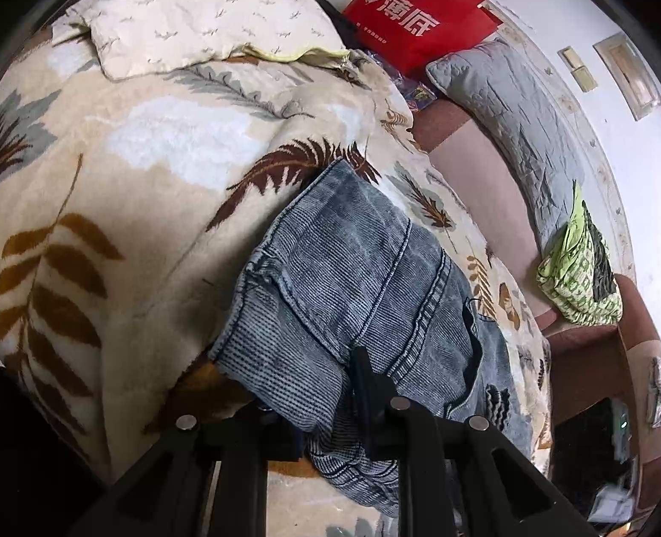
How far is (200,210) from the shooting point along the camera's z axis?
0.115 metres

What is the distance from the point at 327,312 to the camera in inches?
4.08

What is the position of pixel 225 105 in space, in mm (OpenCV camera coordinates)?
(-79, -126, 160)

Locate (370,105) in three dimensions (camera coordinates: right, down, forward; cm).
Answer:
(4.9, -20.4, 27.8)

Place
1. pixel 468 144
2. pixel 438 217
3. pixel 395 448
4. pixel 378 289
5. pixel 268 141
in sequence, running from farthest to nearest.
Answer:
pixel 468 144, pixel 438 217, pixel 268 141, pixel 378 289, pixel 395 448

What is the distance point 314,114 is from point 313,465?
0.231 m

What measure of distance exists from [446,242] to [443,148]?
37.4 centimetres

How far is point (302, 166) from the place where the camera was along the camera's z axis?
0.500 ft

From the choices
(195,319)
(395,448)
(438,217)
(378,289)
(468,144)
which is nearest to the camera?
(395,448)

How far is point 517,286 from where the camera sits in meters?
0.615

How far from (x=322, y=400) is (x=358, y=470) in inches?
1.64

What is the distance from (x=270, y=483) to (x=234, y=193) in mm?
139

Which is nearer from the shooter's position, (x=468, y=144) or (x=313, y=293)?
(x=313, y=293)

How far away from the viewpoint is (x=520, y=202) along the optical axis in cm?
54.2

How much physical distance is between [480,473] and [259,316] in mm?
78

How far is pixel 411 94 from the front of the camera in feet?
1.705

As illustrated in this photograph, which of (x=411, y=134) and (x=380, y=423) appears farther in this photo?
(x=411, y=134)

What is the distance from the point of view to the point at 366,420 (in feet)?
0.228

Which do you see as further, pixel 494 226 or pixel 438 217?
pixel 494 226

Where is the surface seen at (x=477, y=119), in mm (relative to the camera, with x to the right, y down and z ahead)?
(370, -388, 508)

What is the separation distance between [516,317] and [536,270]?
0.235 meters

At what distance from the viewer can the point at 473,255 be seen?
40.2 centimetres

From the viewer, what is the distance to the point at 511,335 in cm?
38.7
